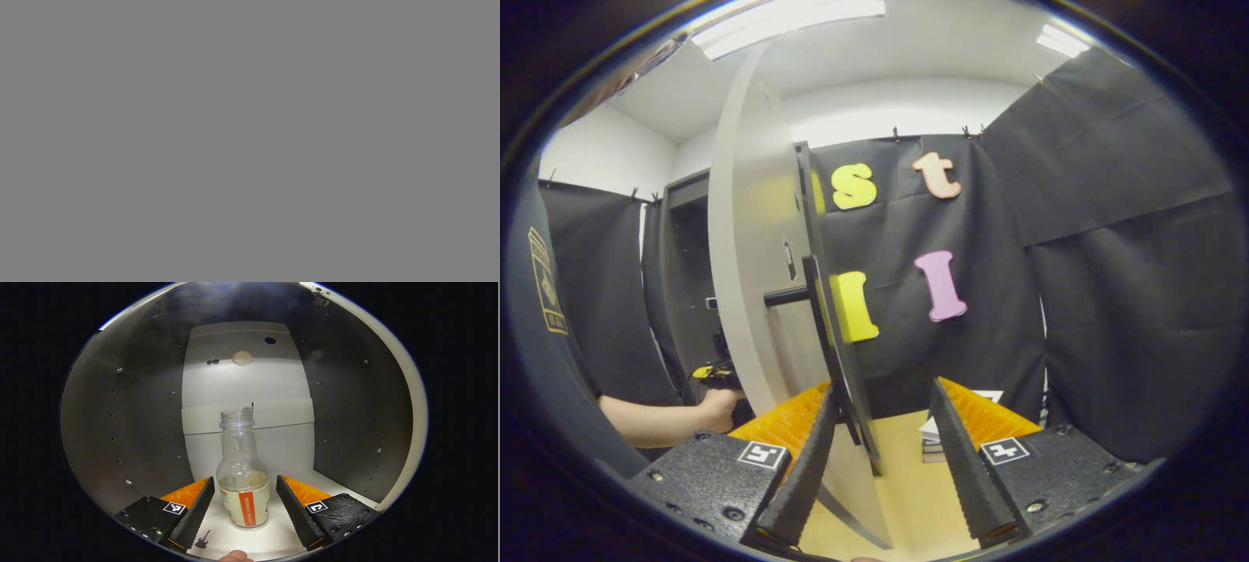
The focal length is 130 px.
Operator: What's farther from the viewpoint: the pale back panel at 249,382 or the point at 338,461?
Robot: The pale back panel at 249,382
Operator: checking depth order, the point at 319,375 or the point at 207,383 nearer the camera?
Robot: The point at 319,375
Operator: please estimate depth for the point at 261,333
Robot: Around 30.6 centimetres
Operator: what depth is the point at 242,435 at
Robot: Around 12.3 centimetres
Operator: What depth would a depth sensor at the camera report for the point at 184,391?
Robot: Around 29.6 centimetres
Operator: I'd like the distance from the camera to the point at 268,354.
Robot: Around 30.4 centimetres
